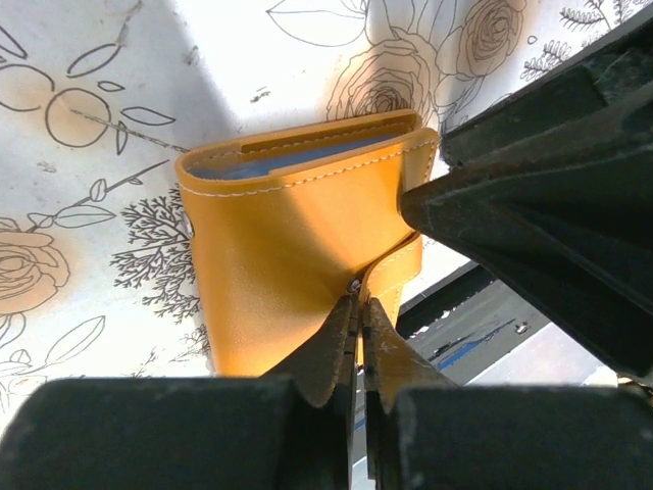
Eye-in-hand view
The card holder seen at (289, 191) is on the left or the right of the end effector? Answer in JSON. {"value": "left"}
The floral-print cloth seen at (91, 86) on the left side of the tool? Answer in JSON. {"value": true}
